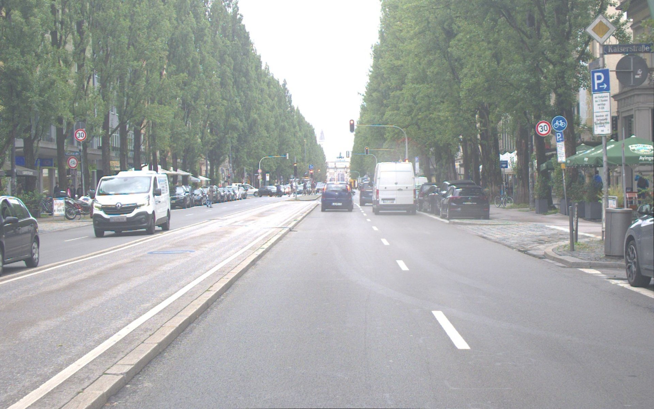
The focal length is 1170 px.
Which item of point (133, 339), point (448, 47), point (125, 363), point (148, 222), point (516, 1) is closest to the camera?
point (125, 363)

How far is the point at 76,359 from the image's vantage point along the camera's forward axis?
9.45 metres

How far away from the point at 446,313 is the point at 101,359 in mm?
5221

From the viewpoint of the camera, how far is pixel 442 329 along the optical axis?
39.4 ft

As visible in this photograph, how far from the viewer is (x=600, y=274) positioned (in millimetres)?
19024

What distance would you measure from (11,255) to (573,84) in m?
32.5

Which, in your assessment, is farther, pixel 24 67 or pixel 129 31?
pixel 129 31

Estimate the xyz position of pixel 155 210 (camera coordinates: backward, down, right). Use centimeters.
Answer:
(-3666, 33, -533)

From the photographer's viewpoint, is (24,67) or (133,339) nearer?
(133,339)

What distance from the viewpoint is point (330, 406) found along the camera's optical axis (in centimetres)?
801

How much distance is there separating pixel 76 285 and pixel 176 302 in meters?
2.99

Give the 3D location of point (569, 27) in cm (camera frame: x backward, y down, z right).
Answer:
(-4745, -699, 995)

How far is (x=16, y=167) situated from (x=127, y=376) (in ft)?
164

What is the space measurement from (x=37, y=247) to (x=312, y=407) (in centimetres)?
1486

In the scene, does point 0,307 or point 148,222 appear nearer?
point 0,307

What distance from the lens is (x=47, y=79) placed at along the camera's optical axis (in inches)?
2179

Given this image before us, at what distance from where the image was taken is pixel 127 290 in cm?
1528

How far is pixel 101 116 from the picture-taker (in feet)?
229

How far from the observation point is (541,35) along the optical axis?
50.2 meters

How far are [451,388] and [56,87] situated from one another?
49422mm

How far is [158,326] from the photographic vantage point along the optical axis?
11640mm

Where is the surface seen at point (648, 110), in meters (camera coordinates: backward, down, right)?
(-55.66, -4.25, 15.44)

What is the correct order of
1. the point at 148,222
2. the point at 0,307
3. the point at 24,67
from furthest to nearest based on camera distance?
the point at 24,67
the point at 148,222
the point at 0,307
